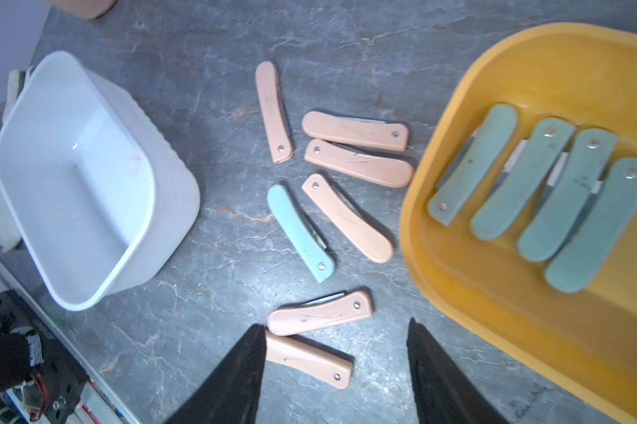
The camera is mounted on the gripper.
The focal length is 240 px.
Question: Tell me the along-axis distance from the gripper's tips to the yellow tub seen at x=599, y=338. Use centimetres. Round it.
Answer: about 5cm

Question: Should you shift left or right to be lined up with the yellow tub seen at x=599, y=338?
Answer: right

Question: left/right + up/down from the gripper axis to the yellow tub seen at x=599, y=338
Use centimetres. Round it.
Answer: right: 18cm / down: 6cm

